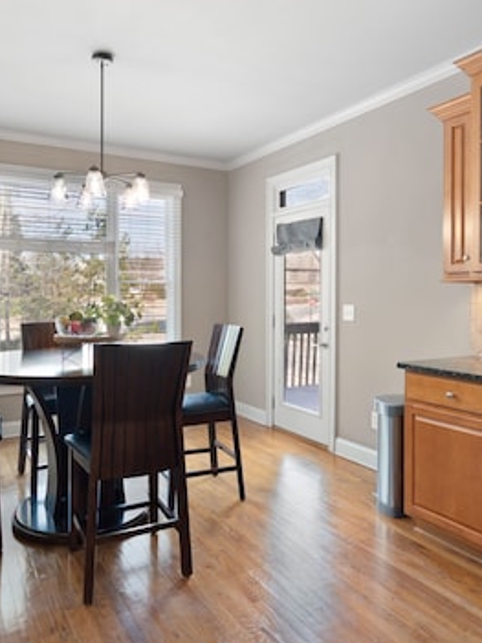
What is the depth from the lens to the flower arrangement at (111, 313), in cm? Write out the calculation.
Opposite edges: (83, 304), (140, 319)
Actual size parallel to the image plane ≈ 35.8 cm
Apparent size = √((140 - 83)² + (319 - 304)²) = 59 px
Focal length ≈ 550 px
Distance from the camera = focal length × actual size / apparent size = 550 × 35.8 / 59 = 333.7 cm
